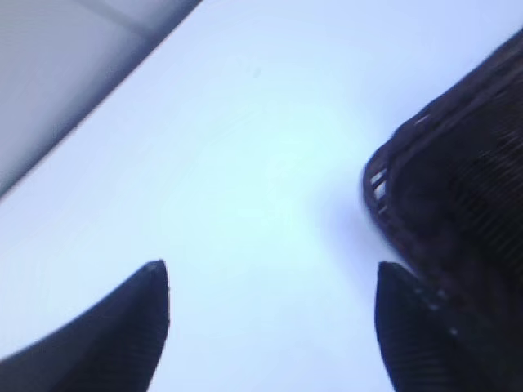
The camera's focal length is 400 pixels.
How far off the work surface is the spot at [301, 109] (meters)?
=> 0.000 m
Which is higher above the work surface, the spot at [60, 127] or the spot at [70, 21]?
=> the spot at [70, 21]
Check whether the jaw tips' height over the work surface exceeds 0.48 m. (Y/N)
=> N
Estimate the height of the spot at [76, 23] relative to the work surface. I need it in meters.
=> 0.045 m
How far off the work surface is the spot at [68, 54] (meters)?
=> 0.028 m
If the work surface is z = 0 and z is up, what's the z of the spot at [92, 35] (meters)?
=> 0.023 m
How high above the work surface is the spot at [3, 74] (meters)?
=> 0.062 m
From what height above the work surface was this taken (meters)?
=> 0.310 m
